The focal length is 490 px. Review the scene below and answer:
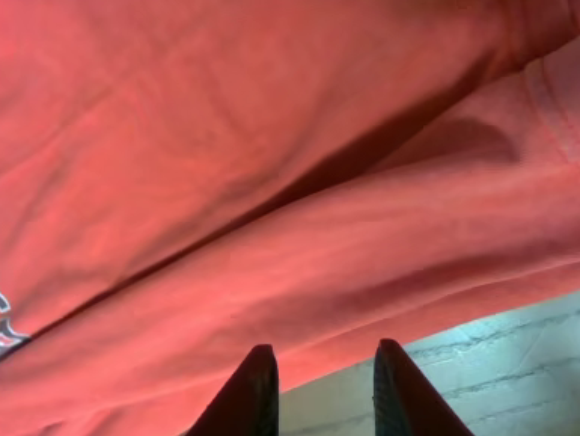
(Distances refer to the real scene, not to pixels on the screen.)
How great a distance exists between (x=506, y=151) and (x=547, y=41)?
0.04 meters

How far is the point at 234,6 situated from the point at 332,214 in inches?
3.48

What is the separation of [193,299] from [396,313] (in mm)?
97

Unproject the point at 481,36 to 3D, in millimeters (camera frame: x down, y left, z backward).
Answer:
(-61, -65, -160)

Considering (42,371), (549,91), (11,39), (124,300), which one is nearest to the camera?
(549,91)

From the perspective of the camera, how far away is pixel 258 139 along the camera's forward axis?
0.666ft

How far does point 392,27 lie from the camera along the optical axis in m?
0.17

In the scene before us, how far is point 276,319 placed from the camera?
0.759ft

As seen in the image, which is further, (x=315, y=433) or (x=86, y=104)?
(x=315, y=433)

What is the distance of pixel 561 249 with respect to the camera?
0.17 metres

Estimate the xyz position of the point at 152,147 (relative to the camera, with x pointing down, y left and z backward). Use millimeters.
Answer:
(-32, 61, -222)

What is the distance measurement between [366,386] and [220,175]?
0.12 m

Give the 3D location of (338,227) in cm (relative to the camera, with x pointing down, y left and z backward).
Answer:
(0.4, -2.0, -19.5)

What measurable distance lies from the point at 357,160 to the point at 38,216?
0.17m

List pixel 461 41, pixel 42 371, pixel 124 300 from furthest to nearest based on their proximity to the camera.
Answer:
pixel 42 371
pixel 124 300
pixel 461 41

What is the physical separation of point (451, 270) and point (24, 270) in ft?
0.74

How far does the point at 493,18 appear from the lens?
0.16 meters

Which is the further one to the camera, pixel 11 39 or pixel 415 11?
pixel 11 39

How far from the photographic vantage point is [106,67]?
21.5 cm

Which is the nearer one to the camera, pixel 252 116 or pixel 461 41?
pixel 461 41

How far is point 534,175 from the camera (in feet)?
0.49

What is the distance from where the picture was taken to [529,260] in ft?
0.57

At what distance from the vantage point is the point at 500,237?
0.18m
